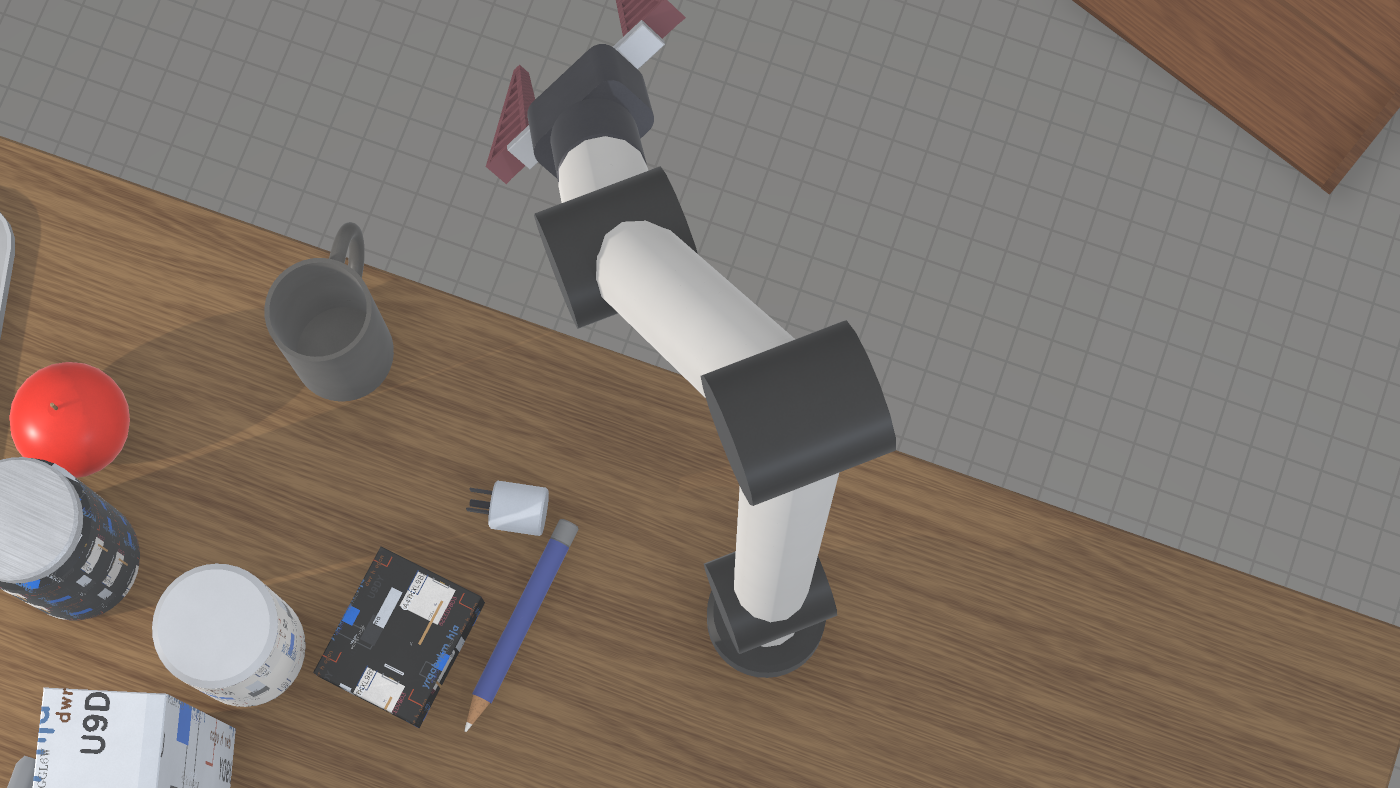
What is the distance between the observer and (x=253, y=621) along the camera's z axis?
56.85 inches

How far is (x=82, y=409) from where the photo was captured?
151.9 cm

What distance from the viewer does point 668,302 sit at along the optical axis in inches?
40.72

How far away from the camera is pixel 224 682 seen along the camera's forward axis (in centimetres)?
143.7

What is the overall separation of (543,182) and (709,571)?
1.114 metres

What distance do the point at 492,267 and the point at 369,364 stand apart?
918 millimetres

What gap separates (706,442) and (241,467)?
0.980ft

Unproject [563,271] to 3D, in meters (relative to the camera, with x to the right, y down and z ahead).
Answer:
(-0.060, -0.054, 1.087)

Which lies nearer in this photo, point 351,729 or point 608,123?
point 608,123

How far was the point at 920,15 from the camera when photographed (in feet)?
8.228

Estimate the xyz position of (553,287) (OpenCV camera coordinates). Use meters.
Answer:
(-0.146, -0.106, 2.444)

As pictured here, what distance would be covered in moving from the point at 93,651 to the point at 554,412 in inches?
12.88

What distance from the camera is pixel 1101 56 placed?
8.192ft

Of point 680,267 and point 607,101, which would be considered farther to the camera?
point 607,101

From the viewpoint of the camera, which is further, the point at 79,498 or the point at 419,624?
the point at 419,624

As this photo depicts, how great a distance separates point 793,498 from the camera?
1.039m

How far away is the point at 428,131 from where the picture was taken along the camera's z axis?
8.141 ft
